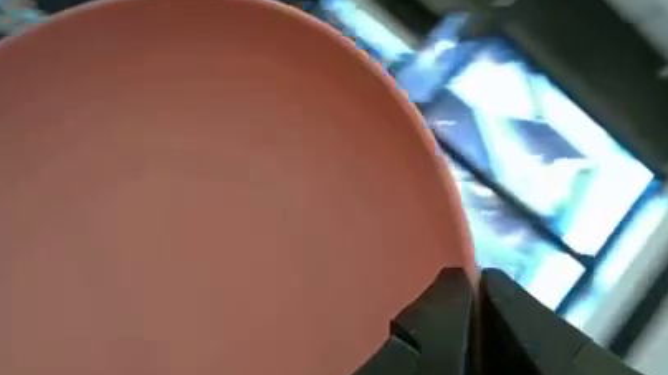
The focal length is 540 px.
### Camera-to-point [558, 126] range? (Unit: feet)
Approx. 9.8 ft

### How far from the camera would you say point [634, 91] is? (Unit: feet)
Approx. 9.5 ft

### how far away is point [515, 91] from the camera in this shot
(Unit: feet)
Approx. 9.8 ft

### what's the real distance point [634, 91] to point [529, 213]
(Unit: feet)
Approx. 3.1 ft

